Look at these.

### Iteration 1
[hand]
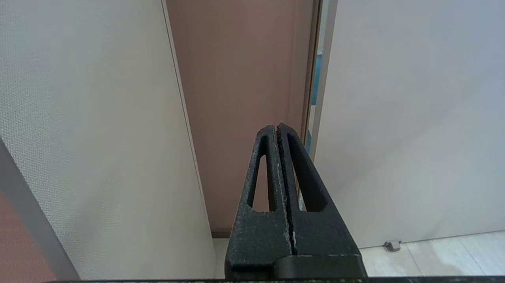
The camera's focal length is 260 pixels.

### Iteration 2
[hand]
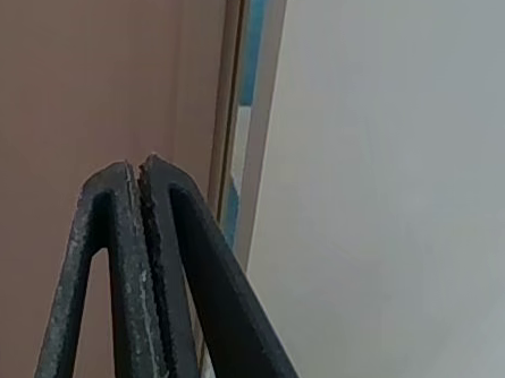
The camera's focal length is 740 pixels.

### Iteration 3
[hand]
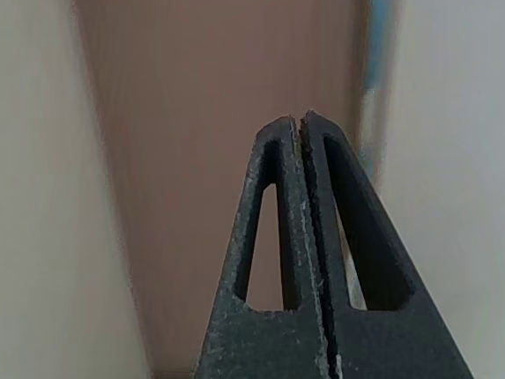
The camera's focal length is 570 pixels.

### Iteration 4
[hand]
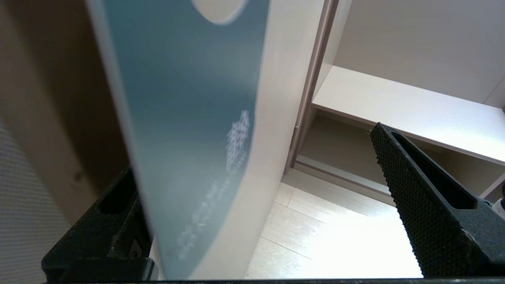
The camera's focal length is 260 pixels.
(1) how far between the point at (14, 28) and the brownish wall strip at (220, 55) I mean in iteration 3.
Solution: About 300 mm apart.
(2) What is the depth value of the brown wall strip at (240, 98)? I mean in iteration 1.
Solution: 653 mm.
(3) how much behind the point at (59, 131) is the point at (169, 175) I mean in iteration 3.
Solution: Just about 273 mm.
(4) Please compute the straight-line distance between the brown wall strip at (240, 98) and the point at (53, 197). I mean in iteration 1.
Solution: Approximately 511 mm.
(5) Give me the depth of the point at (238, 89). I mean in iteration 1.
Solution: Approximately 639 mm.
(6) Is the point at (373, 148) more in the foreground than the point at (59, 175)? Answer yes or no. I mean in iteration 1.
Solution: No.
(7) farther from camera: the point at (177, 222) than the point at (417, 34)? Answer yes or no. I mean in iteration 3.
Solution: Yes.
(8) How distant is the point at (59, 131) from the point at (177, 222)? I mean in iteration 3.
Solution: Estimated: 337 mm.
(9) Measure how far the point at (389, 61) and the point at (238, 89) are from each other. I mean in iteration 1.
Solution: Best guess: 337 mm.
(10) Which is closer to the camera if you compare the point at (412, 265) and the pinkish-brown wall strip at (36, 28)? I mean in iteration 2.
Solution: The nearer one is the pinkish-brown wall strip at (36, 28).
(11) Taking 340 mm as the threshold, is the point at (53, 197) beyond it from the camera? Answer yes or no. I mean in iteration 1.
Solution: No.
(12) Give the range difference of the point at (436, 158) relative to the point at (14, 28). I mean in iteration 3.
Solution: The point at (436, 158) is farther by 237 mm.
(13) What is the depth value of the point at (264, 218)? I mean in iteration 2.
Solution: 626 mm or so.
